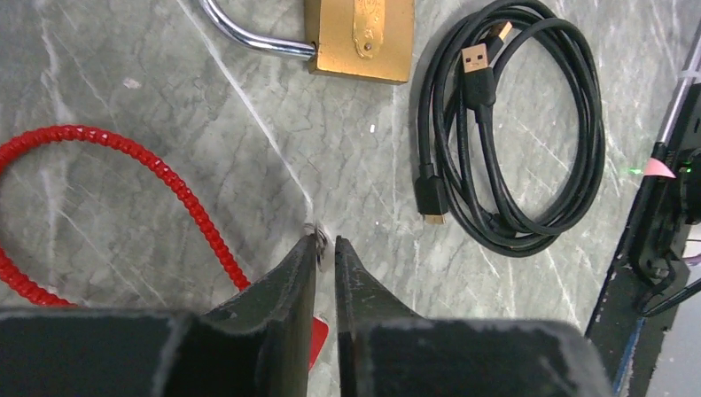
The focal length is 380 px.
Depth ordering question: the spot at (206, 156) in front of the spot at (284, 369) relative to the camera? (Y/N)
N.
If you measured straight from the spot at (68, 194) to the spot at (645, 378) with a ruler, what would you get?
About 46.1cm.
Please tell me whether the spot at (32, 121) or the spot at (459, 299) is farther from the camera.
The spot at (459, 299).
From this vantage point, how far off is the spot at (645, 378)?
About 35.2cm.
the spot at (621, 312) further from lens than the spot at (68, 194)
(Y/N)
Y.
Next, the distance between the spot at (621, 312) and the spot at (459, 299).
About 19.8cm.
